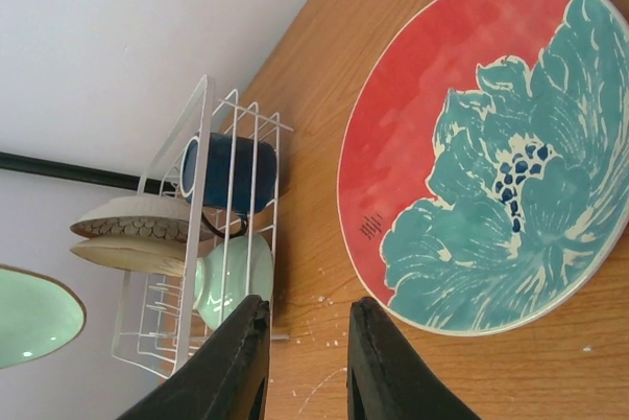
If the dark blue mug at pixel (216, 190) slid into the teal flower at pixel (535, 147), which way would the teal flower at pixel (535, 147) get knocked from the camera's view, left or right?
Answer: right
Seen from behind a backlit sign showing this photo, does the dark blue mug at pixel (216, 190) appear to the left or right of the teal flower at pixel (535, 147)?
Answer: right
